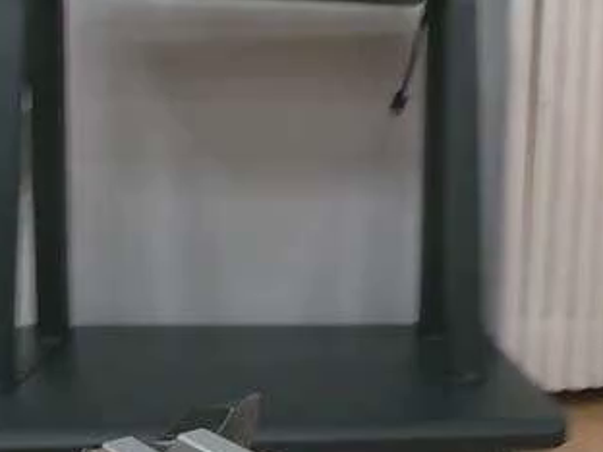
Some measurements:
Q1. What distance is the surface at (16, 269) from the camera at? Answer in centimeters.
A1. 86.8 cm

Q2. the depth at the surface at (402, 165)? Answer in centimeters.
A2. 115.4 cm

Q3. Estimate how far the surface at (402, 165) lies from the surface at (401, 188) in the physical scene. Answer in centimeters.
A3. 3.6 cm

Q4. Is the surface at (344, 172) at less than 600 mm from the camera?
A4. no

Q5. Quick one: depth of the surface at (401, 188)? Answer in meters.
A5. 1.158 m

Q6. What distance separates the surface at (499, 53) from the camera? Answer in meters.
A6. 1.116 m

